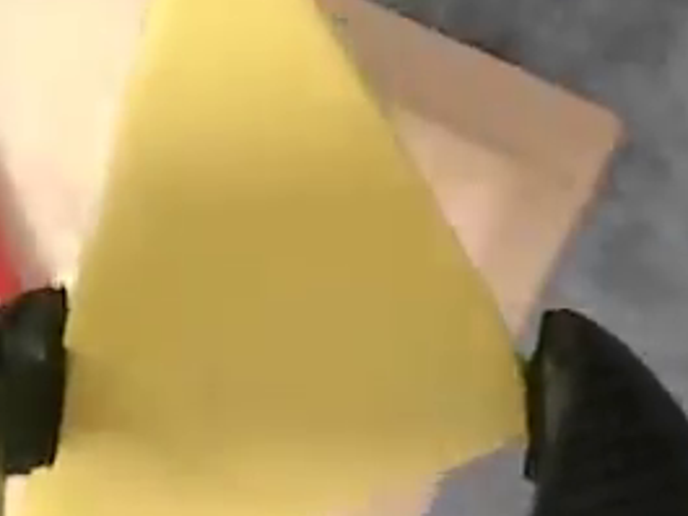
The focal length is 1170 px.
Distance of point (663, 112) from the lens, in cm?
17.1
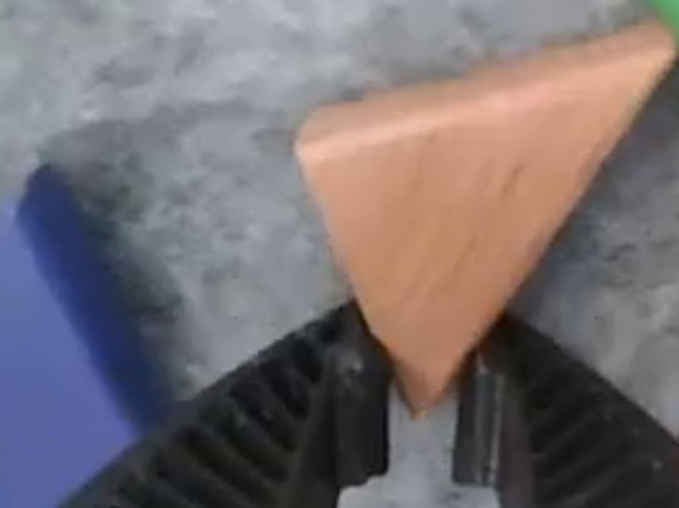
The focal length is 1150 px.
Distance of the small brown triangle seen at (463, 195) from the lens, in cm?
9.4
